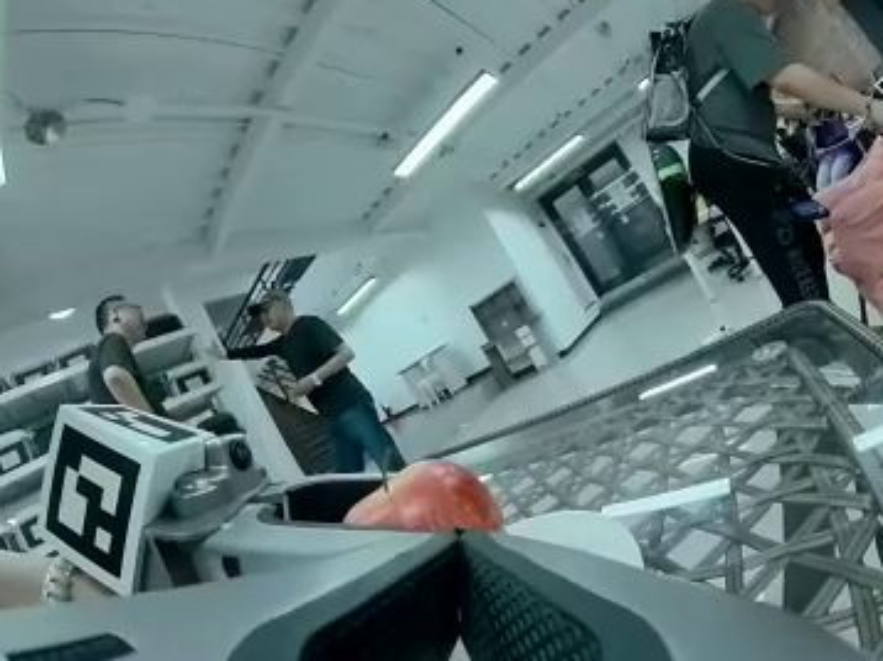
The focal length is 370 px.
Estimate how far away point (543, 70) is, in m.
3.429
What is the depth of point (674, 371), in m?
0.369
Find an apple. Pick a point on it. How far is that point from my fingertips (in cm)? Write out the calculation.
Where the fingertips would meet: at (437, 522), depth ~ 10.7 cm
Apple: at (430, 496), depth ~ 16.3 cm
Forward = object depth - fingertip depth = 16.3 - 10.7 = 5.6 cm
Right of the fingertips ~ -0.7 cm
Down from the fingertips ~ 1.5 cm
Distance = sqrt(forward**2 + right**2 + down**2) = sqrt(5.6**2 + (-0.7)**2 + 1.5**2) = 5.8 cm
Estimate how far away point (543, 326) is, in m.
4.879
